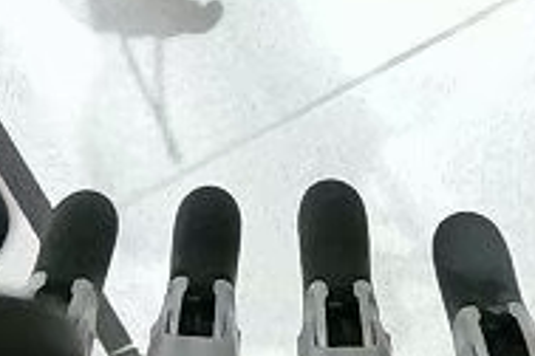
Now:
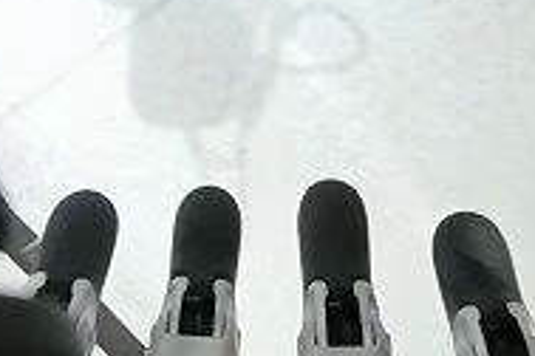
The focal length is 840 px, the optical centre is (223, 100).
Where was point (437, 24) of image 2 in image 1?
out of view
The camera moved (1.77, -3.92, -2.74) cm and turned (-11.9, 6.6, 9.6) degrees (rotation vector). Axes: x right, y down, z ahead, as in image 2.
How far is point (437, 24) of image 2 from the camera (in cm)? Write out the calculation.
Match in image 1: out of view, so can't triangulate
Depth by eye ≈ 53.8 cm
